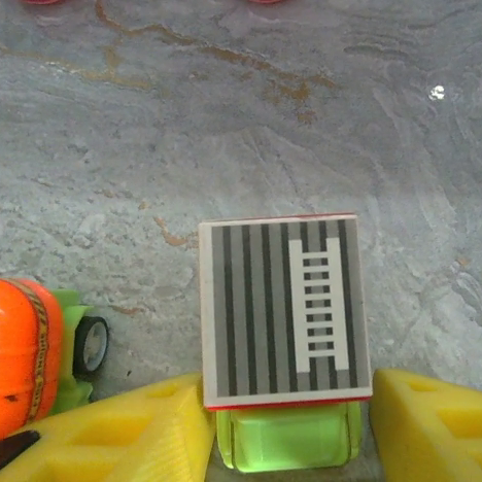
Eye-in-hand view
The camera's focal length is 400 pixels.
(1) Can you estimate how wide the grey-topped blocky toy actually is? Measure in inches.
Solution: Around 1.1 inches.
